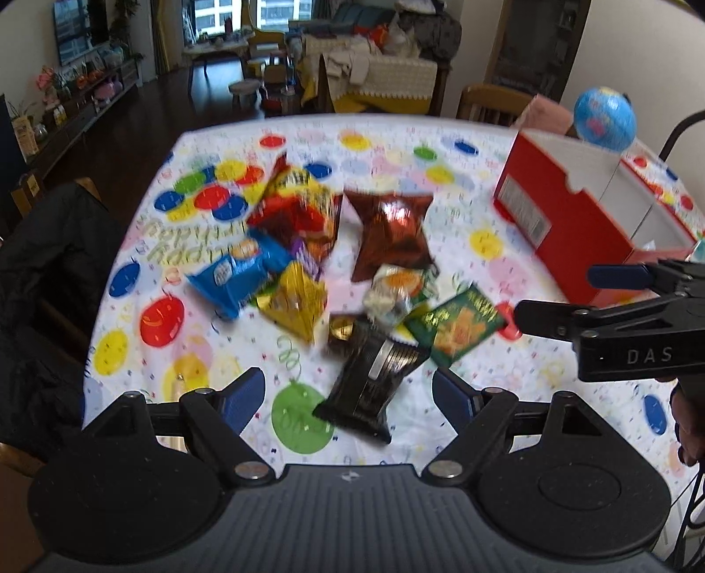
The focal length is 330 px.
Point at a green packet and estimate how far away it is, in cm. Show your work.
Pixel: (458, 326)
Endpoints: (440, 303), (473, 349)
Apparent size = √((473 - 440)² + (349 - 303)²) = 57 px
Physical size ≈ 4.8 cm
Distance from the camera = focal length × physical size / apparent size = 330 × 4.8 / 57 = 27.8 cm
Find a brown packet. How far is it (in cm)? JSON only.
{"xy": [392, 234], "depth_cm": 27.9}
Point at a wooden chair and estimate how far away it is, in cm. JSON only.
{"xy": [489, 104], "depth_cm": 81.7}
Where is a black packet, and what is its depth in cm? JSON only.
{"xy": [375, 375], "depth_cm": 20.4}
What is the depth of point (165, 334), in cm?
24.3
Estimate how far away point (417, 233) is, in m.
0.281
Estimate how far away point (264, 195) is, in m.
0.261
